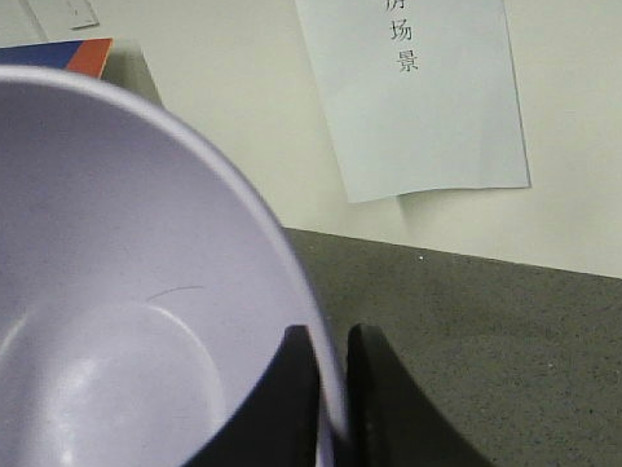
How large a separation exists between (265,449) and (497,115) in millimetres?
626

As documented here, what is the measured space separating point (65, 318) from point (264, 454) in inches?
4.48

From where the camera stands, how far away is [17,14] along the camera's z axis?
110.4 cm

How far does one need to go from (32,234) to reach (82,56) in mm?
885

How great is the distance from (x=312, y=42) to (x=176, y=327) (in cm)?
55.4

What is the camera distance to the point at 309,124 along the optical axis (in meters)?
0.851

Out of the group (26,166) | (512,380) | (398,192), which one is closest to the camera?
(26,166)

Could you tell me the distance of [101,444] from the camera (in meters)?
0.168

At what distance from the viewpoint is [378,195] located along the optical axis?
0.768 meters

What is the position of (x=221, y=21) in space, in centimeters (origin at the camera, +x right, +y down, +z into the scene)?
(-11.3, -27.2, 82.2)

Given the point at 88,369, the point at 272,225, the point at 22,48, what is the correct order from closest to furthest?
the point at 272,225 < the point at 88,369 < the point at 22,48

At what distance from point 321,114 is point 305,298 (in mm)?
733

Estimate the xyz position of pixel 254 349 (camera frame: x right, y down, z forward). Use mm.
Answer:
(-13, 28, 155)

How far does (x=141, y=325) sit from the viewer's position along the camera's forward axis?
0.561 ft

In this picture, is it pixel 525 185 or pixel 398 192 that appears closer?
pixel 525 185

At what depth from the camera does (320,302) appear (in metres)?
0.111

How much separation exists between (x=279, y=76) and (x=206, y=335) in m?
0.696

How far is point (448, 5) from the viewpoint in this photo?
0.603m

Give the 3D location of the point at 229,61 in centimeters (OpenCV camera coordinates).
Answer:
(-10.8, -23.1, 86.0)

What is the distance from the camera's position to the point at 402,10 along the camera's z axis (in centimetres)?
62.8

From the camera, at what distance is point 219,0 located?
2.633ft

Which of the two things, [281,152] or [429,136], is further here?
[281,152]
